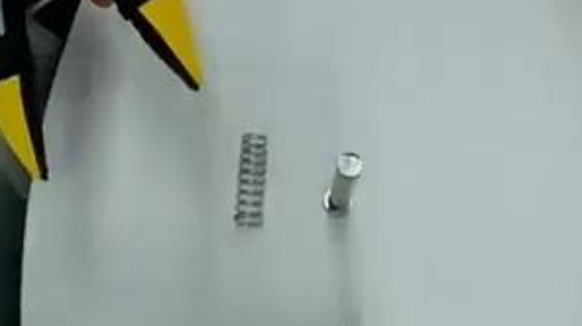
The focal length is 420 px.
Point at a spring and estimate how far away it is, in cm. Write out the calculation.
Pixel: (250, 175)
Edge pixels: (248, 226), (255, 132)
Apparent span = sqrt((255 - 248)^2 + (226 - 132)^2) = 94 px
True span: about 5.6 cm
Depth = focal length * true span / apparent span = 420 * 5.6 / 94 = 25.0 cm
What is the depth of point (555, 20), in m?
0.306
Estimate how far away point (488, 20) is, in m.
0.295
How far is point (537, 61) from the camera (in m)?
0.288
